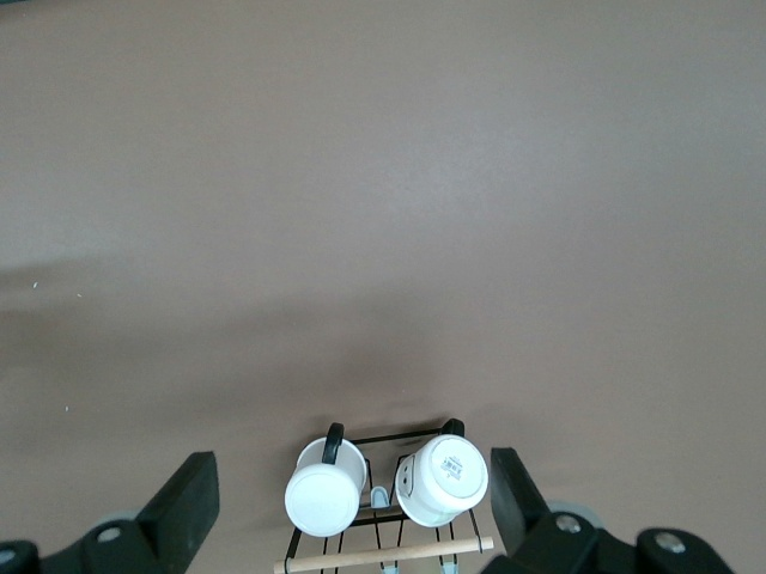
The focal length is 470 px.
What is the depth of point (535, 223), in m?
0.628
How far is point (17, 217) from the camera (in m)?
0.640
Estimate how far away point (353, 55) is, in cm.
60.5
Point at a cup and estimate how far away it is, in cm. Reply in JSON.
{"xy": [323, 493], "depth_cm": 52.4}
